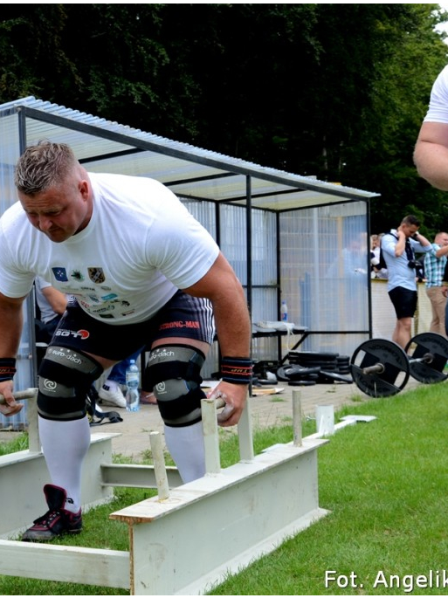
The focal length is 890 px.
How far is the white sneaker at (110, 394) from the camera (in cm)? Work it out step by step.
Edge pixels: (111, 380), (111, 406)
Real span parallel to the image plane ≈ 25.4 cm
Span in pixels = 406 − 380 = 26 px
Distance = focal length × real span / span in pixels = 890 × 25.4 / 26 = 869.5 cm
